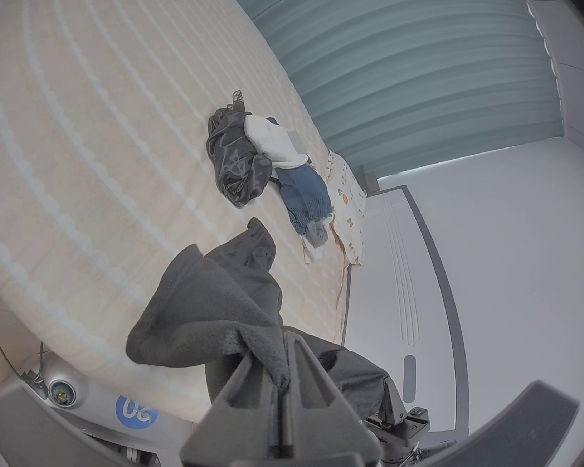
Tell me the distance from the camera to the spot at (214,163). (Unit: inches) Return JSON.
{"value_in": 13.0}
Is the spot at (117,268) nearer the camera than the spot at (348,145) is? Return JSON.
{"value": true}
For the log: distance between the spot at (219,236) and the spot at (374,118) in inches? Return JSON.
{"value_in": 62.7}
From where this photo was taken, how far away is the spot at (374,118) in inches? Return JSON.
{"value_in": 51.8}
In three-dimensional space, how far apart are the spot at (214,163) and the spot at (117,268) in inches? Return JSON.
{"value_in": 9.9}
